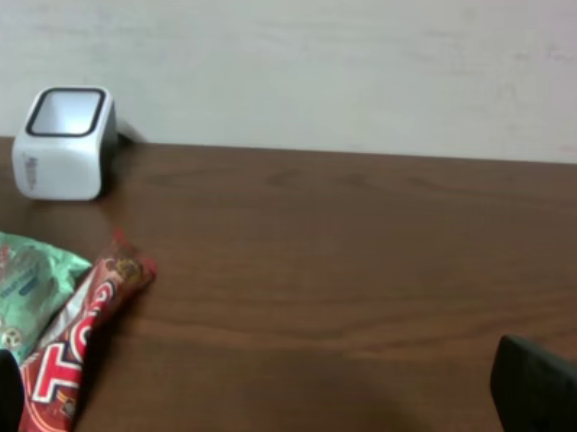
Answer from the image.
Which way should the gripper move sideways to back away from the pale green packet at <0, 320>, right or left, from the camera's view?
Right.
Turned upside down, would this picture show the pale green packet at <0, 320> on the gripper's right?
Yes.
